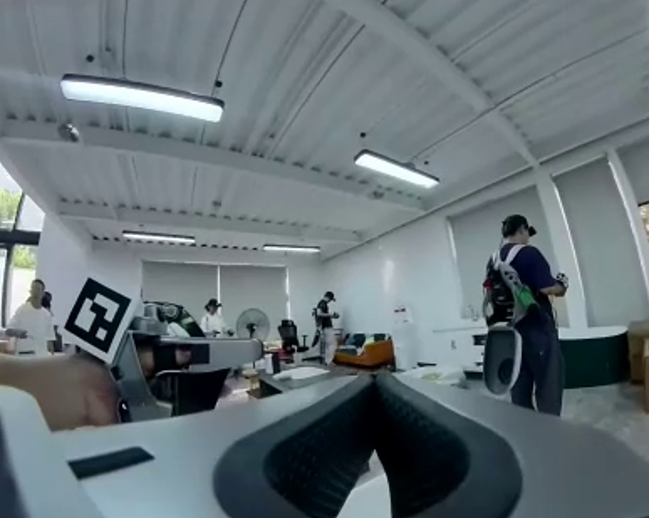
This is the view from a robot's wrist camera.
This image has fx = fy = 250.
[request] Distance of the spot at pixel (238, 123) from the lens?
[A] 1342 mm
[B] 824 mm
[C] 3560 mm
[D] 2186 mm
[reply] D
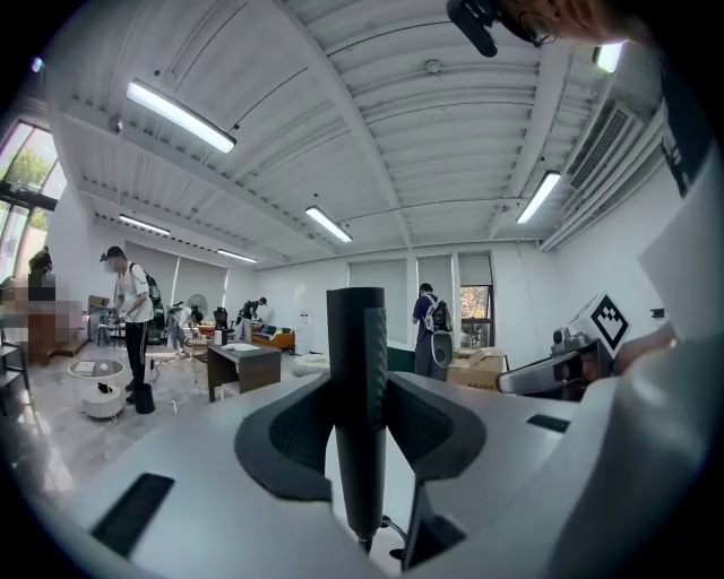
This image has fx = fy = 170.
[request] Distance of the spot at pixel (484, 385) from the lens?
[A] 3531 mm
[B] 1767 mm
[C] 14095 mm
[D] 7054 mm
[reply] B
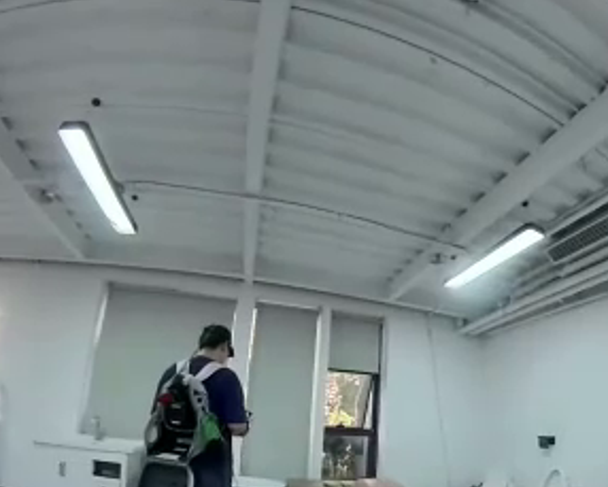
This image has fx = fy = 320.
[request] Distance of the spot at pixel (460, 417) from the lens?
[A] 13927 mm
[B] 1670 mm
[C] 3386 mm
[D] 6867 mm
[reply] C
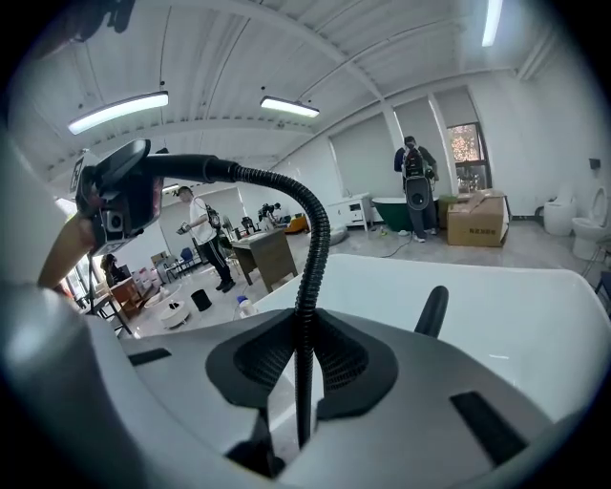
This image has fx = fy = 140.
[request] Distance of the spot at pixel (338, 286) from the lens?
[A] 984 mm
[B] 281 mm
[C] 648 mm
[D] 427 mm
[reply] A
